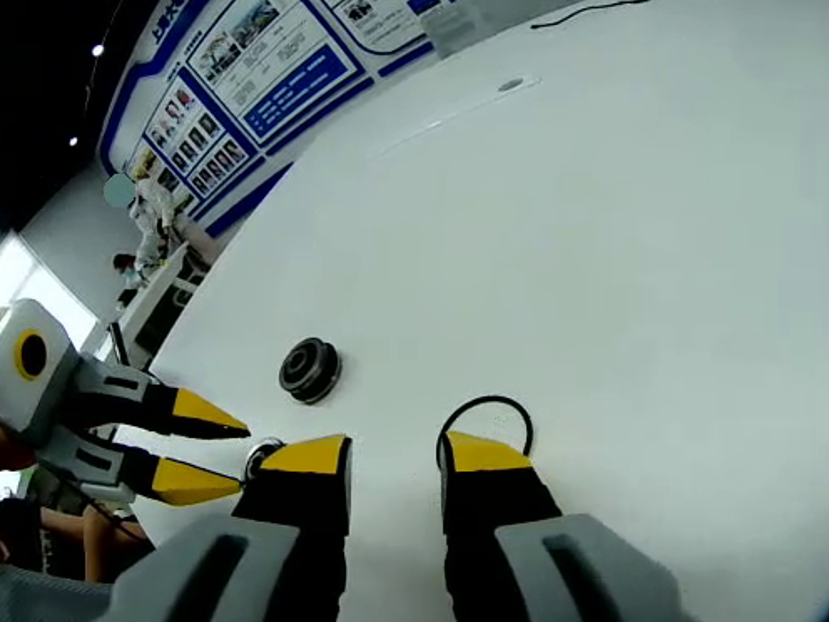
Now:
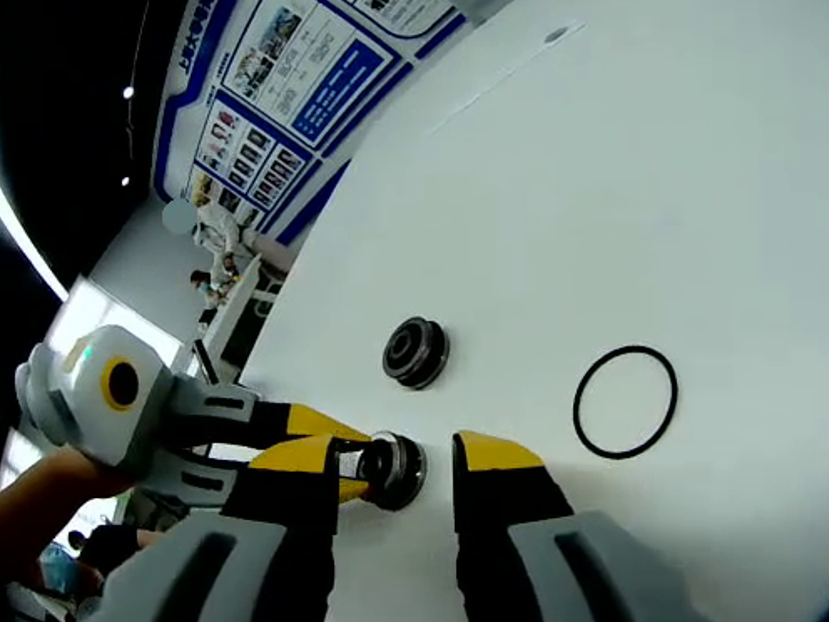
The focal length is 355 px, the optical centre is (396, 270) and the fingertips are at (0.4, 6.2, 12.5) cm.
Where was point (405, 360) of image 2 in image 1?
[299, 376]
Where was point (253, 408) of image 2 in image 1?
[145, 390]
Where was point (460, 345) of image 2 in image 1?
[351, 368]
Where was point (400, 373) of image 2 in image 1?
[293, 387]
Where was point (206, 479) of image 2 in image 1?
[97, 457]
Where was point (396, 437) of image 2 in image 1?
[283, 444]
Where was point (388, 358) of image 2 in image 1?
[284, 372]
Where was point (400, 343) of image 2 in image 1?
[296, 360]
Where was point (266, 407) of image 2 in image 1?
[157, 389]
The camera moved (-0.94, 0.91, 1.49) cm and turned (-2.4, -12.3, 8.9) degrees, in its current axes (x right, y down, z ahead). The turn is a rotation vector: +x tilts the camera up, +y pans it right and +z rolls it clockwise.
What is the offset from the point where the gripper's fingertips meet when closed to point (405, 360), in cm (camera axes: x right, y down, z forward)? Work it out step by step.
Match in image 1: (299, 376)
Lens distortion: too large to triangulate
Depth by eye ≈ 20.1 cm
Right of the camera = (x − centre x) × depth ÷ focal length = (405 − 396) × 20.1 ÷ 355 = 0.5 cm
Down from the camera = (y − centre y) × depth ÷ focal length = (360 − 270) × 20.1 ÷ 355 = 5.1 cm
From the fingertips = (right, down, depth) − fingertips = (0.5, 5.1, 20.1) − (0.4, 6.2, 12.5) = (0.1, -1.1, 7.6) cm
Between the fingers? no
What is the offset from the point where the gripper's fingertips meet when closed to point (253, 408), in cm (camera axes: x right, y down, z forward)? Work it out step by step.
Match in image 1: (145, 390)
Lens distortion: too large to triangulate
Depth by eye ≈ 17.8 cm
Right of the camera ≈ -8.1 cm
Down from the camera ≈ 7.8 cm
From the fingertips = (right, down, depth) − fingertips = (-8.1, 7.8, 17.8) − (0.4, 6.2, 12.5) = (-8.5, 1.6, 5.3) cm
Between the fingers? no
